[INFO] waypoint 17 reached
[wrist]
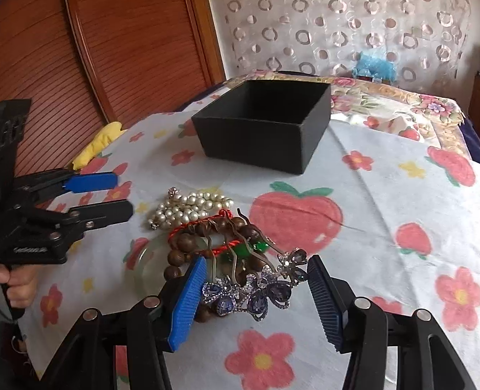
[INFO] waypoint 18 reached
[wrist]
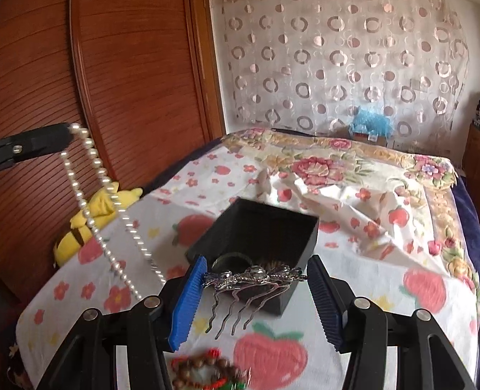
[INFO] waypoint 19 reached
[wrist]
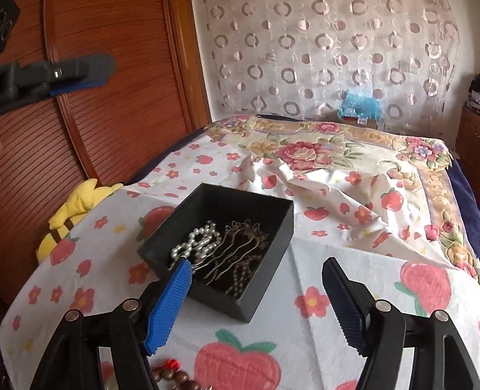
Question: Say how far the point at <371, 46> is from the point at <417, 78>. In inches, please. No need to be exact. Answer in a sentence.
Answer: I get 18 inches.

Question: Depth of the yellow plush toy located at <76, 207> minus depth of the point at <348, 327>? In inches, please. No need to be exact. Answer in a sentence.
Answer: It's 18 inches farther away.

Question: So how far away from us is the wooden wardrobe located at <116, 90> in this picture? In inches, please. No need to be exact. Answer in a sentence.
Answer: I'd say 32 inches.

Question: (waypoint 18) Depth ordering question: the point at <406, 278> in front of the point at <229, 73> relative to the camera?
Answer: yes

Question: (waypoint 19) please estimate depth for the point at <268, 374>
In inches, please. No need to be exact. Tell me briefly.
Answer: Close to 6 inches.

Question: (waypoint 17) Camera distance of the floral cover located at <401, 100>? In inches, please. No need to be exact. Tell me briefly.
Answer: About 33 inches.

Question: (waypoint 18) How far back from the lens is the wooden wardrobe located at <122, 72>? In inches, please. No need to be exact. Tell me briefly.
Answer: Roughly 30 inches from the viewpoint.

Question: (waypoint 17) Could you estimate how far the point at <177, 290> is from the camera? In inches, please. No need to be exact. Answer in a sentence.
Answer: I'd say 3 inches.

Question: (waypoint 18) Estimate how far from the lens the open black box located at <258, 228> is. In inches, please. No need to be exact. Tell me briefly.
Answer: Looks like 13 inches.

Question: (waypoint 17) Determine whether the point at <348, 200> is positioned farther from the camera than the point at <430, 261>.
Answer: yes

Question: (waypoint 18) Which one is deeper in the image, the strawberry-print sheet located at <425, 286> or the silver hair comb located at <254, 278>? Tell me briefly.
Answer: the strawberry-print sheet

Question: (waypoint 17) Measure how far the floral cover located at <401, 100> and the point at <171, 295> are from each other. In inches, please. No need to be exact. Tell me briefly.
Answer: Around 50 inches, point to point.

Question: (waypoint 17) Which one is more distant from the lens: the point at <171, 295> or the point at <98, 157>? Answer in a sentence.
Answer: It's the point at <98, 157>.

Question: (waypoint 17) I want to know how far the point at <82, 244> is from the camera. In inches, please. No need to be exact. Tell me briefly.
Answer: 8 inches from the camera.

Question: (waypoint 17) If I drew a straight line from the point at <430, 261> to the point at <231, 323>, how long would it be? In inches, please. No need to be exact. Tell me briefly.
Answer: About 6 inches.

